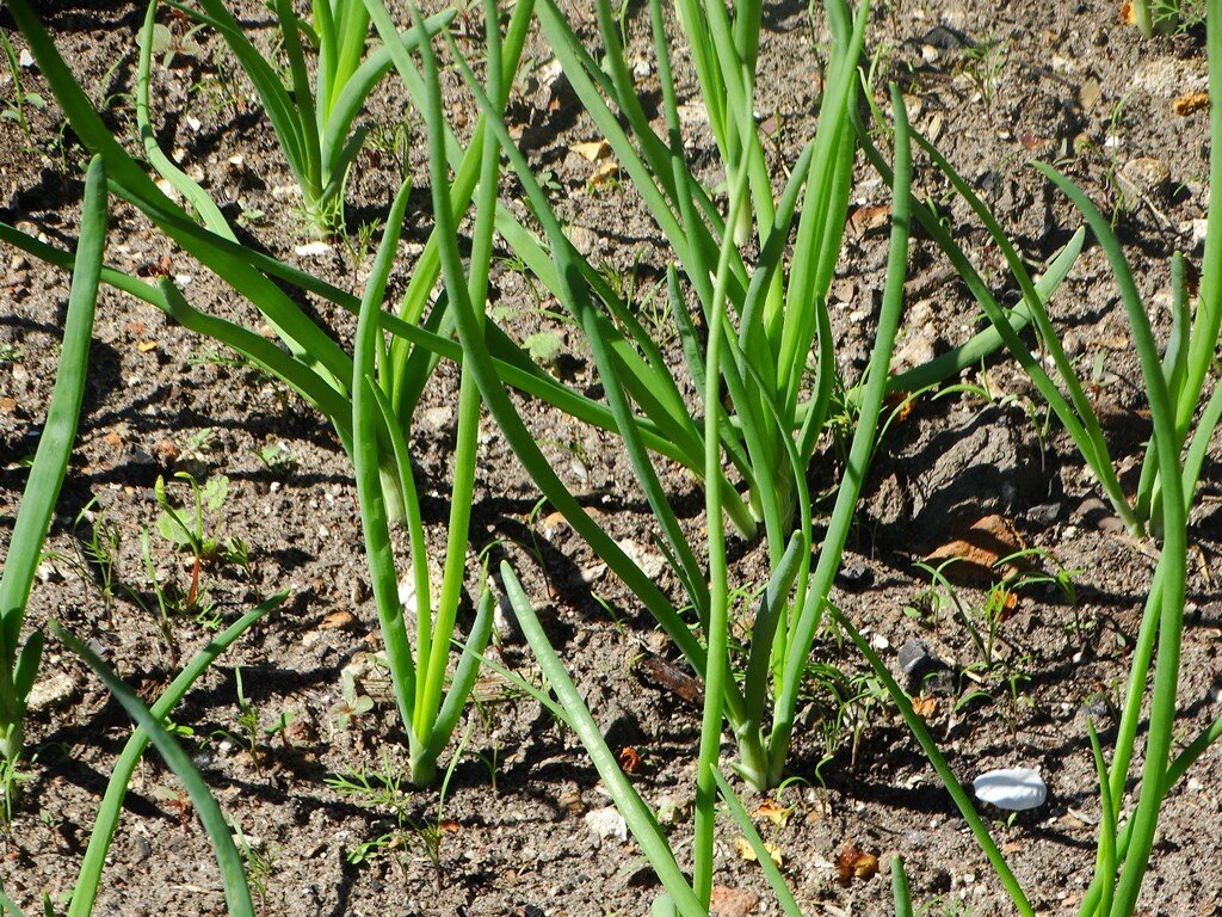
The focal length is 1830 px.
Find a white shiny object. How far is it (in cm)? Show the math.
Location: (1012, 788)
Edge pixels: (971, 786), (1048, 792)
Apparent span = √((1048 − 971)² + (792 − 786)²) = 77 px
Real span ≈ 3.3 cm
Depth = focal length × real span ÷ apparent span = 1830 × 3.3 ÷ 77 = 78.4 cm
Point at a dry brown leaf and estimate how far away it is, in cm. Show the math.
Location: (979, 552)
Edge pixels: (943, 571), (1017, 531)
Apparent span = √((1017 − 943)² + (571 − 531)²) = 84 px
Real span ≈ 4.0 cm
Depth = focal length × real span ÷ apparent span = 1830 × 4.0 ÷ 84 = 87.1 cm
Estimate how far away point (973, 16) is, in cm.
112.6
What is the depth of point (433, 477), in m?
0.93
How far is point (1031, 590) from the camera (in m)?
0.86
